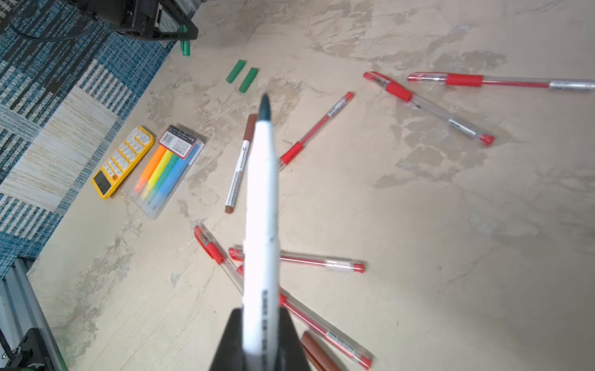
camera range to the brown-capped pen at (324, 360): 241 millimetres
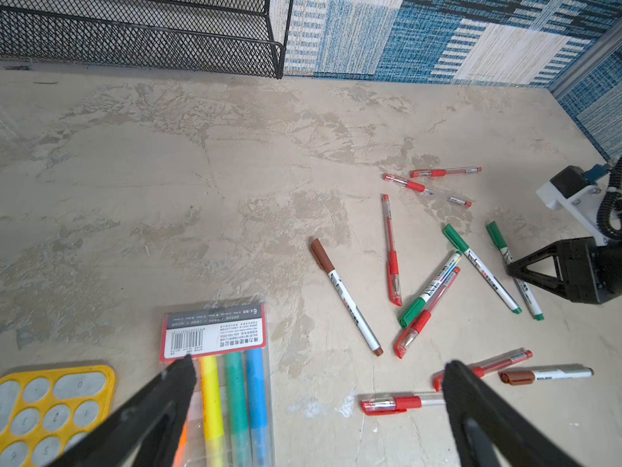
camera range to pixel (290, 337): 276 millimetres
